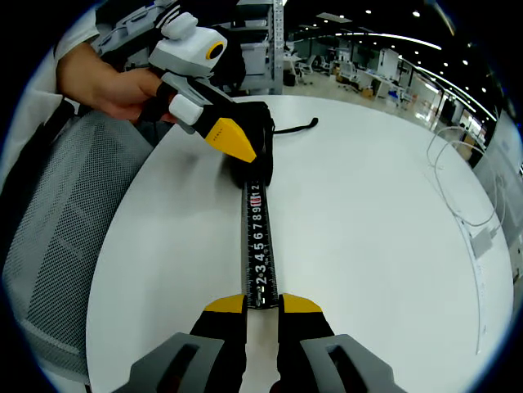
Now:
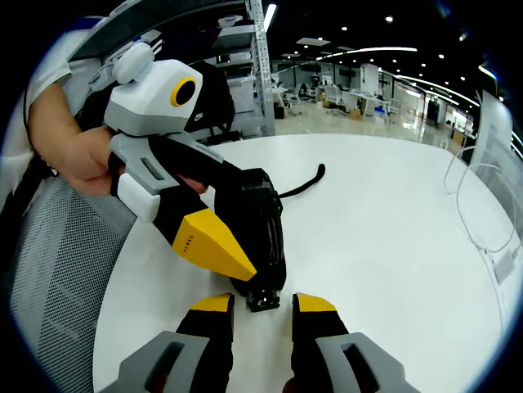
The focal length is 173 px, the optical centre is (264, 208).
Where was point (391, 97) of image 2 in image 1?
[408, 86]
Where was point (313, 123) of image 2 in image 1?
[322, 93]
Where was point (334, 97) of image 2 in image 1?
[348, 73]
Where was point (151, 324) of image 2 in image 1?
[157, 224]
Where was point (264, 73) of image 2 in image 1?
[277, 41]
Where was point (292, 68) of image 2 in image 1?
[309, 39]
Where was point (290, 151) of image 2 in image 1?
[291, 108]
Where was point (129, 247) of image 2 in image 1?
[144, 172]
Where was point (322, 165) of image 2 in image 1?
[316, 119]
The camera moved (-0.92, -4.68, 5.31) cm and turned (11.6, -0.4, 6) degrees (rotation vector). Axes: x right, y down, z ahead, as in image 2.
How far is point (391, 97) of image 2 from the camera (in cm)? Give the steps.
In image 1: (408, 86)
Lens distortion: too large to triangulate
Depth ≈ 317.0 cm
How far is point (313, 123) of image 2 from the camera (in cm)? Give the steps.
In image 1: (322, 93)
Lens distortion: too large to triangulate
Depth ≈ 300.7 cm
